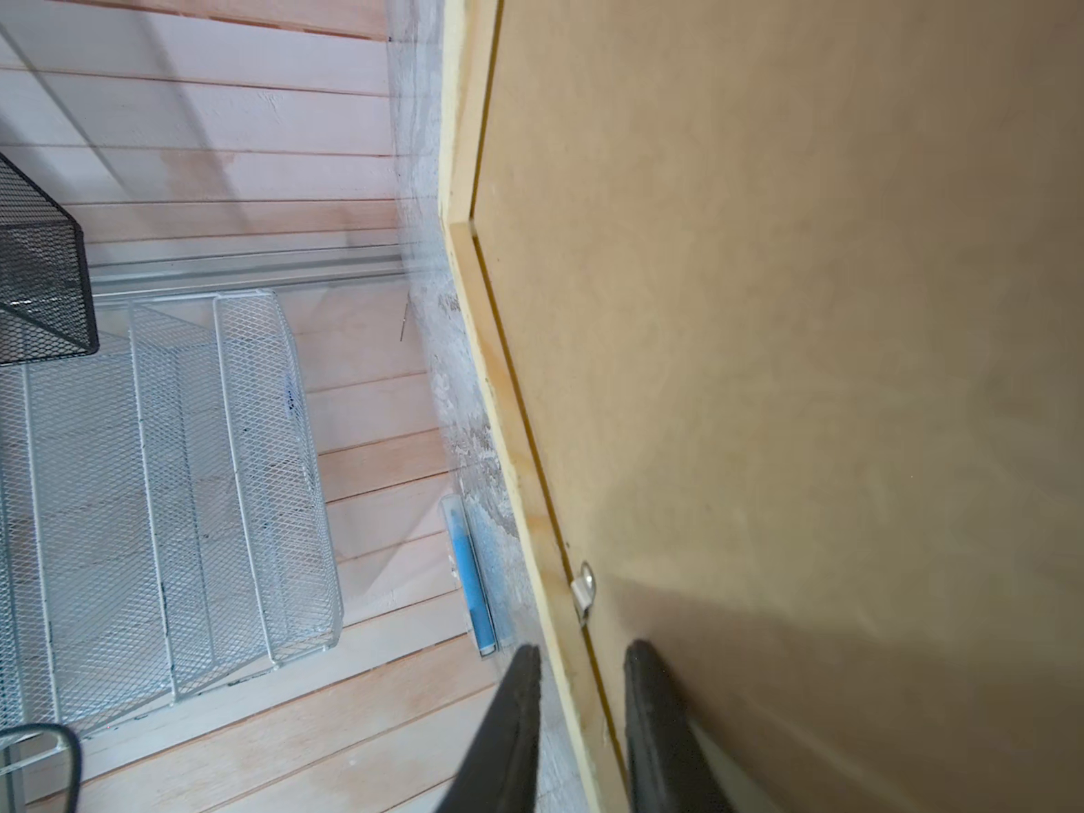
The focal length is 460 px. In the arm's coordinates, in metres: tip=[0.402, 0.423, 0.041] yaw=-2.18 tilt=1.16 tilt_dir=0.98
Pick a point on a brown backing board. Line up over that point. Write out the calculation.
Brown backing board: pixel (878, 250)
Where the gripper would land: (630, 645)
Offset right in the picture: about 0.030 m
Offset up in the picture: about 0.082 m
Picture right, in the arm's axes = (cos(yaw), sin(yaw)) = (cos(-2.18), sin(-2.18)) = (-0.572, -0.820)
Picture up, in the arm's axes = (-sin(yaw), cos(yaw)) = (0.820, -0.572)
Move = offset right * picture right + offset up * picture up = 0.030 * (-0.572, -0.820) + 0.082 * (0.820, -0.572) = (0.050, -0.072) m
Target = tip + move = (0.402, 0.423) + (0.050, -0.072) = (0.452, 0.351) m
Distance to move = sqrt(0.050^2 + (-0.072)^2) = 0.088 m
Lined up before the move (within 0.02 m)? 0.088 >= 0.02, so no
